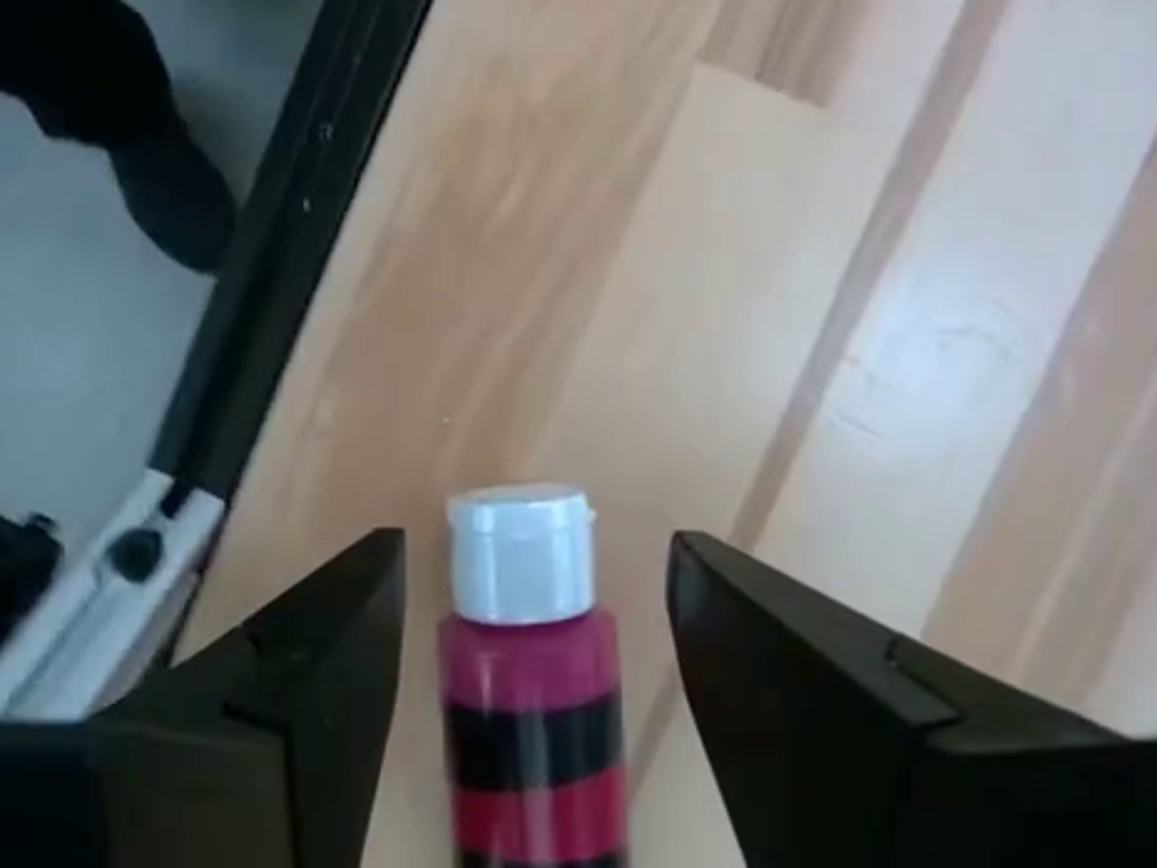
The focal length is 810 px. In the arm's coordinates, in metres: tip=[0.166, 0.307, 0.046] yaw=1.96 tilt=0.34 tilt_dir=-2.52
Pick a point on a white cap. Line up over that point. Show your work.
White cap: pixel (521, 523)
Going straight down, the gripper lands at: (539, 530)
Error right in the picture ≈ -0.003 m
Error up in the picture ≈ 0.001 m
Picture right, in the arm's axes = (cos(yaw), sin(yaw)) = (cos(1.96), sin(1.96)) = (-0.379, 0.925)
Picture up, in the arm's axes = (-sin(yaw), cos(yaw)) = (-0.925, -0.379)
Move = error right × picture right + error up × picture up = -0.003 × (-0.379, 0.925) + 0.001 × (-0.925, -0.379) = (0.000, -0.003) m
Goal = tip + move = (0.166, 0.307) + (0.000, -0.003) = (0.166, 0.304) m
Distance to move = √(0.000² + (-0.003)²) = 0.003 m
Lined up before the move (within 0.02 m)? 0.003 < 0.02, so yes
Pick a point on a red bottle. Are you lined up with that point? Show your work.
Red bottle: pixel (526, 632)
Going straight down, the gripper lands at: (539, 530)
Error right in the picture ≈ -0.002 m
Error up in the picture ≈ -0.018 m
Picture right, in the arm's axes = (cos(yaw), sin(yaw)) = (cos(1.96), sin(1.96)) = (-0.379, 0.925)
Picture up, in the arm's axes = (-sin(yaw), cos(yaw)) = (-0.925, -0.379)
Move = error right × picture right + error up × picture up = -0.002 × (-0.379, 0.925) + (-0.018) × (-0.925, -0.379) = (0.017, 0.005) m
Goal = tip + move = (0.166, 0.307) + (0.017, 0.005) = (0.183, 0.312) m
Distance to move = √(0.017² + 0.005²) = 0.018 m
Lined up (within 0.02 m)? 0.018 < 0.02, so yes
